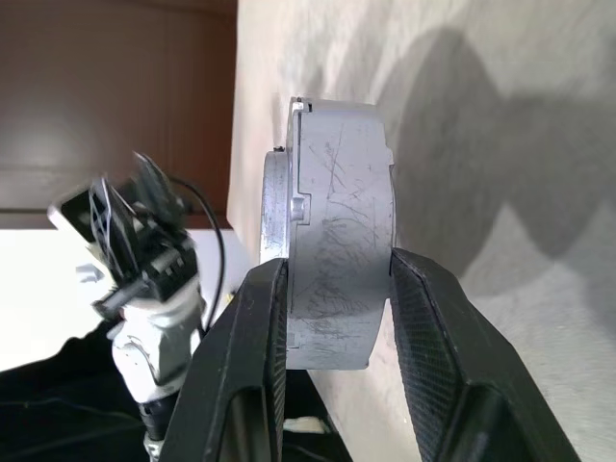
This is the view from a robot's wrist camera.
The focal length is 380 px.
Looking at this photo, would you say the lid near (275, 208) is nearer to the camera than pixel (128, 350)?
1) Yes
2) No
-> 1)
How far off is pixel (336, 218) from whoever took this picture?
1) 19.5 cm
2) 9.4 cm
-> 2)
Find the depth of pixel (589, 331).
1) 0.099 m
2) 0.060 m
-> 1)
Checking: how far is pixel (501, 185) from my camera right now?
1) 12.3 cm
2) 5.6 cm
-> 1)
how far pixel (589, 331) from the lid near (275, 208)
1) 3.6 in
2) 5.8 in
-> 1)
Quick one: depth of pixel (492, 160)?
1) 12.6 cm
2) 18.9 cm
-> 1)
